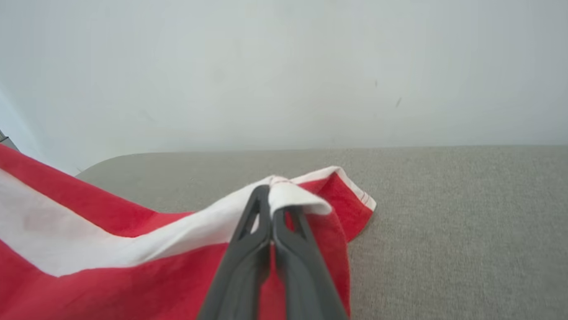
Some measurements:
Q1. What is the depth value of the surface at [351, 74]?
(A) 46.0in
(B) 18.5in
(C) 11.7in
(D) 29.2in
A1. (B) 18.5in

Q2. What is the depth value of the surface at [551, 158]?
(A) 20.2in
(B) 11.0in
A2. (B) 11.0in

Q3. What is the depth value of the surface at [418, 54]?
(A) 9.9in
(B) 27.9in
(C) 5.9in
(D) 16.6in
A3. (D) 16.6in

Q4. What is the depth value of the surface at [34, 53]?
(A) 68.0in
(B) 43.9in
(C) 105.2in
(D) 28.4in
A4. (D) 28.4in

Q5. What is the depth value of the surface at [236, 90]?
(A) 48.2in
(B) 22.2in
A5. (B) 22.2in

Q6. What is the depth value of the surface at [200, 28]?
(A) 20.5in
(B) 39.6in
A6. (A) 20.5in

